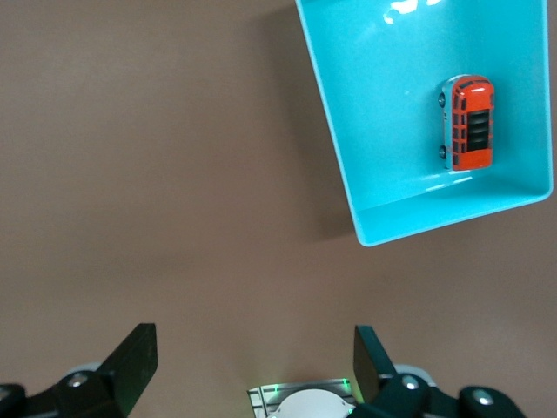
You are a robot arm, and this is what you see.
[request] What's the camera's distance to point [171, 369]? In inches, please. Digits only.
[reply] 25.0
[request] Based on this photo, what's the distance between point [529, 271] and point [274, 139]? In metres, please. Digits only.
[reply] 0.473
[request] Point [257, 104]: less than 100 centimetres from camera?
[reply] yes
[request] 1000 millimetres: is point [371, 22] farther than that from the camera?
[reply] no
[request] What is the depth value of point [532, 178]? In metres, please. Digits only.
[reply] 0.409
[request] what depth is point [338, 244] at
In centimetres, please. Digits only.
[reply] 54.3
